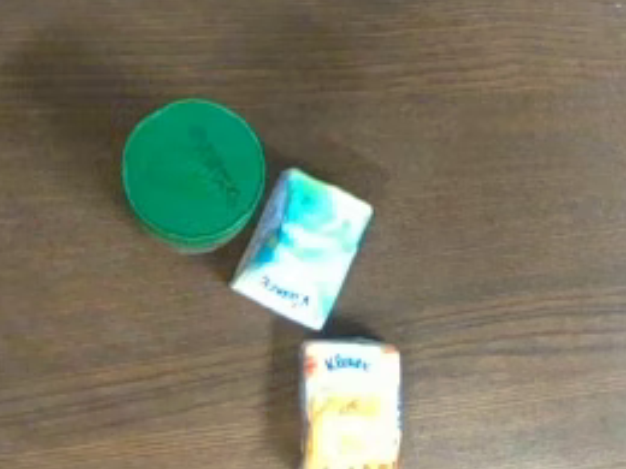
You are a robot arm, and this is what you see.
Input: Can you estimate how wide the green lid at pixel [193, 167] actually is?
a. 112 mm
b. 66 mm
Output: b
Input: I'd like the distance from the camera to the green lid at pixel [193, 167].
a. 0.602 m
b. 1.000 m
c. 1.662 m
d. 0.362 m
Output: d
